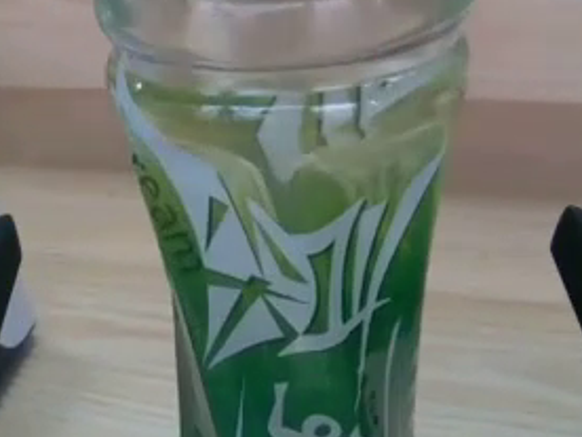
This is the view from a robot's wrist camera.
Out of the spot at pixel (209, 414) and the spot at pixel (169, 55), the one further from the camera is the spot at pixel (209, 414).
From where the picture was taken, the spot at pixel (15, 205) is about 15.8 inches away.
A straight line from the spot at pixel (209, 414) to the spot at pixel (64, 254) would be 9.0 inches long.
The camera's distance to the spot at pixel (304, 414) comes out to 5.7 inches.
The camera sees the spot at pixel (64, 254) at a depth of 13.9 inches.
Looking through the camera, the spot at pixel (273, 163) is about 4.3 inches away.
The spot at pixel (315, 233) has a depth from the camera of 4.6 inches.
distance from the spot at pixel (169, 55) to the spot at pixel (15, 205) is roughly 13.0 inches
